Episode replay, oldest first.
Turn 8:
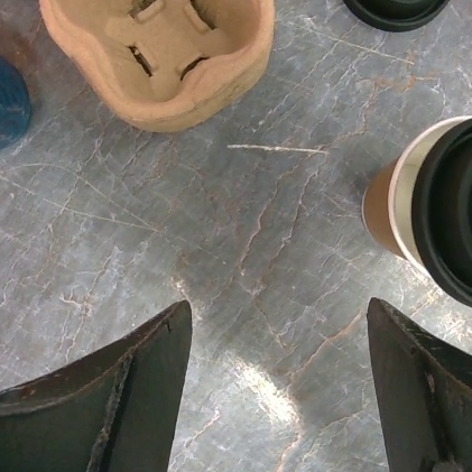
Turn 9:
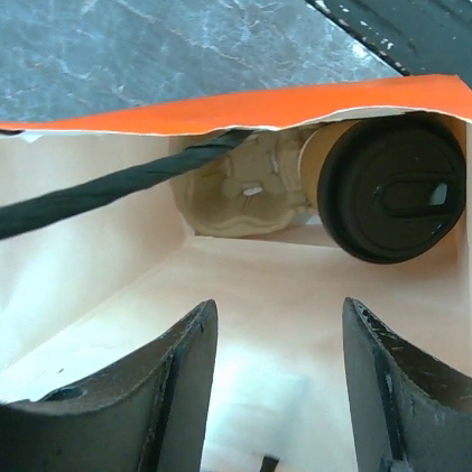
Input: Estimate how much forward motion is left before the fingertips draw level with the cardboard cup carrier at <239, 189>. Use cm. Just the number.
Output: 19.5
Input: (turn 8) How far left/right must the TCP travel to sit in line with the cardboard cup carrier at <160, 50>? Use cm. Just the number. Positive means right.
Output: -7.1
